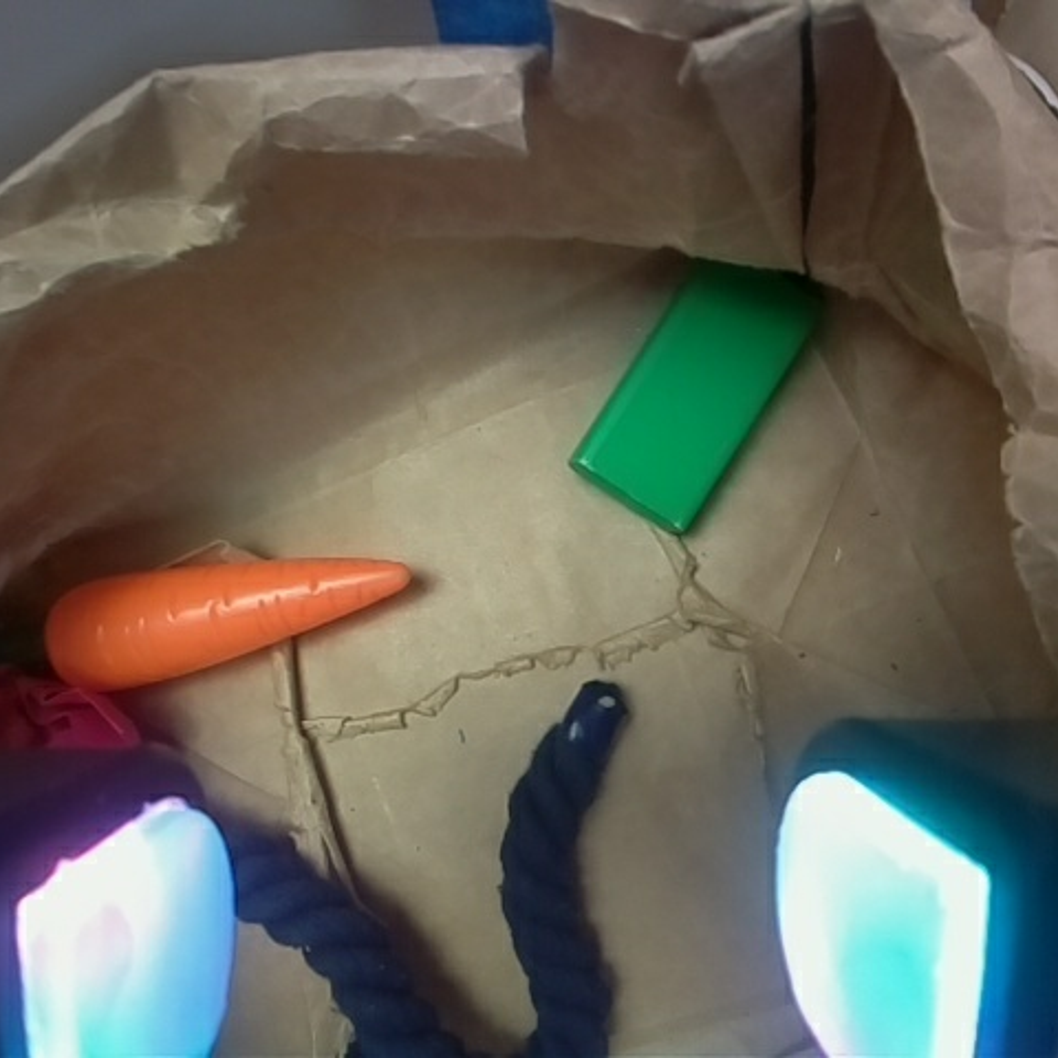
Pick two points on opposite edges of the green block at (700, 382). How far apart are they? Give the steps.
Real size ≈ 3.0 cm
Edge pixels: (643, 346), (759, 419)
Apparent size = √((759 − 643)² + (419 − 346)²) = 137 px
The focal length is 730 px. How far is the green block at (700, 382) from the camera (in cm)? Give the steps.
Depth = focal length × real size / apparent size = 730 × 3.0 / 137 = 16.0 cm
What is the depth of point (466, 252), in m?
0.168
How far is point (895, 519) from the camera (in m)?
0.166
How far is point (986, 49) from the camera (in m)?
0.066
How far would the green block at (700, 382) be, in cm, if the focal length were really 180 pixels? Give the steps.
Depth = focal length × real size / apparent size = 180 × 3.0 / 137 = 3.9 cm
